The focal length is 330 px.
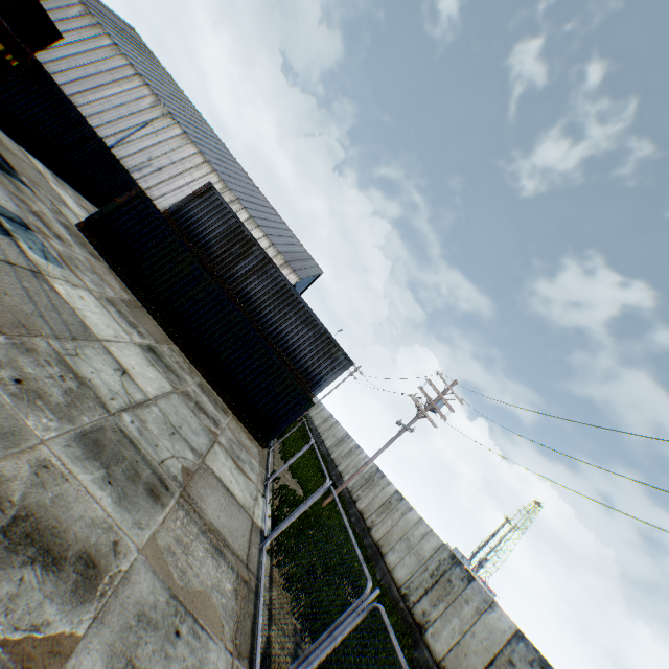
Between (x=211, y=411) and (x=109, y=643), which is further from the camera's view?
(x=211, y=411)

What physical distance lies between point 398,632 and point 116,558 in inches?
491

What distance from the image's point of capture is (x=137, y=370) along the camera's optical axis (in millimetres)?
8883

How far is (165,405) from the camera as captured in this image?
29.2ft

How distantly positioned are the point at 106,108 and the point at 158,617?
52.1 meters

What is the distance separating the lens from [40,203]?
11812 millimetres

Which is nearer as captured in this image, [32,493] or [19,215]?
[32,493]

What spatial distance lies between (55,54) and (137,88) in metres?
8.48

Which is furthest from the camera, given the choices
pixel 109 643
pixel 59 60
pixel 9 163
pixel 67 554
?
pixel 59 60

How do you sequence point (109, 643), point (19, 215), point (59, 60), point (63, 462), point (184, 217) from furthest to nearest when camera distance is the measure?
point (59, 60) → point (184, 217) → point (19, 215) → point (63, 462) → point (109, 643)

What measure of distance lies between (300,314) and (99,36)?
49142 mm

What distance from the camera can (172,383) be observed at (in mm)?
10633

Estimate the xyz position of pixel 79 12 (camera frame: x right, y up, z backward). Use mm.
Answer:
(-30533, 38683, -40125)

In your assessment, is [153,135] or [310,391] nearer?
[310,391]

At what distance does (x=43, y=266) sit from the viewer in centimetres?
838

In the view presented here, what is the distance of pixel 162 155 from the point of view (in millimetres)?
40281

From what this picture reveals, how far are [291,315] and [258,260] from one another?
332 cm

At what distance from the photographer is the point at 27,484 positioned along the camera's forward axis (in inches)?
152

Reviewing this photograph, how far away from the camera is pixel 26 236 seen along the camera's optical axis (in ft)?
28.7

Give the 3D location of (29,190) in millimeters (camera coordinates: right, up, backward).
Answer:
(-10732, 5062, -11781)

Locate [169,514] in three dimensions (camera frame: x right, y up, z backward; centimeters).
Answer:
(-283, -310, -575)

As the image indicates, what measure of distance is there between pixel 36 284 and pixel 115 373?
8.34 ft

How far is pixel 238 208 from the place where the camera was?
42.3 m
